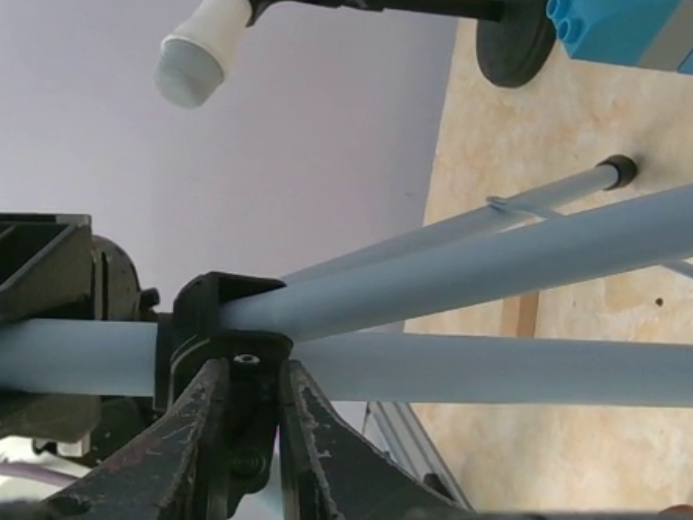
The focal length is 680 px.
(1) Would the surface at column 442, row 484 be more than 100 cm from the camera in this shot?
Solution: No.
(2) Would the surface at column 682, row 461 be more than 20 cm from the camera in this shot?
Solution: Yes.
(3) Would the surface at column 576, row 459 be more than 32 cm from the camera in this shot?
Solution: Yes.
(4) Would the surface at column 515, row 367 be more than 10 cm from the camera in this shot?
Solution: Yes.
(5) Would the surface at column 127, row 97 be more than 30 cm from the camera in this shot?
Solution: Yes.
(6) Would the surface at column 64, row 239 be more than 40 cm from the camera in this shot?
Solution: No.
